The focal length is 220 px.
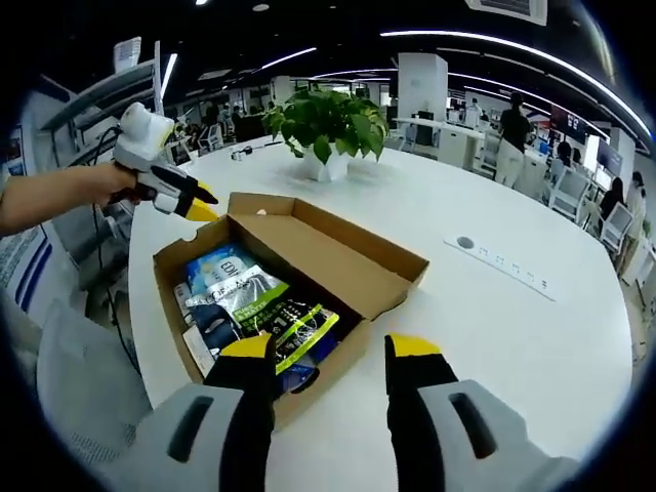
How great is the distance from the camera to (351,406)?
7.14 inches

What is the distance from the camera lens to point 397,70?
4272 millimetres

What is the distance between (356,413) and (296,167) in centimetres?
80.0

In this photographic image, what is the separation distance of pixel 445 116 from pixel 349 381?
226.63 inches

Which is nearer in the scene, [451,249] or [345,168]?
[451,249]

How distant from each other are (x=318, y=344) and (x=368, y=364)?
81 millimetres

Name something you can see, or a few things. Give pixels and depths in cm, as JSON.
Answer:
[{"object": "blue packet", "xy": [218, 268], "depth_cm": 30.9}, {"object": "silver-and-green soft pouch", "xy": [245, 293], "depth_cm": 24.3}, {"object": "open shoe box", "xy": [379, 279], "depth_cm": 27.5}]

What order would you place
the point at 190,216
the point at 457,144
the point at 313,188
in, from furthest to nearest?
the point at 457,144 → the point at 313,188 → the point at 190,216

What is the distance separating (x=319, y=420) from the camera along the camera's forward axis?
169 mm

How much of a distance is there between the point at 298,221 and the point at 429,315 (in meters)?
0.29

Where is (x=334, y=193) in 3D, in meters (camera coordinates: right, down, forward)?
(0.015, -0.136, 0.589)

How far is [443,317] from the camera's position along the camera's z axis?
262 mm

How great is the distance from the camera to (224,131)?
449.8 cm

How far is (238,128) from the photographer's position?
2681mm

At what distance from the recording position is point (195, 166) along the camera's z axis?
106.7 cm

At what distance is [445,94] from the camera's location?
392.0 centimetres

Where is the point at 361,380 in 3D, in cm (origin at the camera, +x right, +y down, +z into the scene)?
(3.6, 15.6, 20.6)

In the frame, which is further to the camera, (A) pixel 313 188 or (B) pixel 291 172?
(B) pixel 291 172
